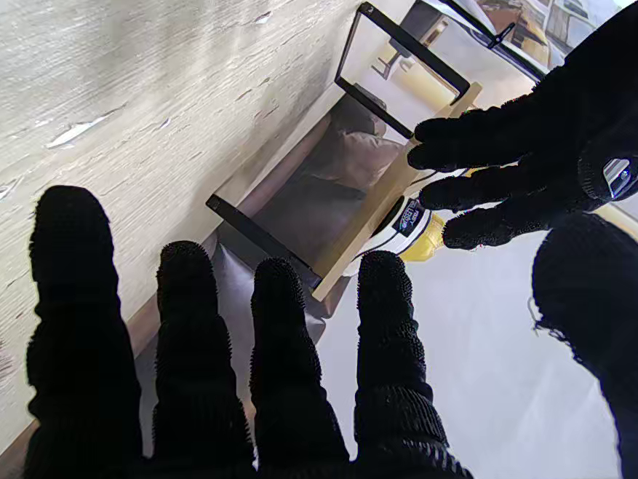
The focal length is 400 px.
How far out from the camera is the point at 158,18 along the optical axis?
0.151 m

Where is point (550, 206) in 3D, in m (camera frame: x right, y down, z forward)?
(0.123, -0.018, 0.230)

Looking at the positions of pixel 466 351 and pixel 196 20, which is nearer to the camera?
pixel 196 20

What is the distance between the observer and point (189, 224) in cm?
43.8

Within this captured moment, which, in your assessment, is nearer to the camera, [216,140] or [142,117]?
[142,117]

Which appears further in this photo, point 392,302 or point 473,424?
point 473,424

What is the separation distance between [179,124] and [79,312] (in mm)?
184

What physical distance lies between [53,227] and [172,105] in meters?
0.151

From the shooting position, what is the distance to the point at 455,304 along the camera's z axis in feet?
2.399

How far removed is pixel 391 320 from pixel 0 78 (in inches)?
5.41

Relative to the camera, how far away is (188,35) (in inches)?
7.11

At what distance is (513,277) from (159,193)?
718 millimetres

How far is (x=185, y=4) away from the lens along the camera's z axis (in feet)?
0.532

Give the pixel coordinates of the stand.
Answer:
[379,194]

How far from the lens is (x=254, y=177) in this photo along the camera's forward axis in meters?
0.596

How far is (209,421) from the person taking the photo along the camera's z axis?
0.083 m

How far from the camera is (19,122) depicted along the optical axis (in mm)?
120

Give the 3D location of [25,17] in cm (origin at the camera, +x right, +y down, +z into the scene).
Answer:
(-8.0, -6.1, 9.8)
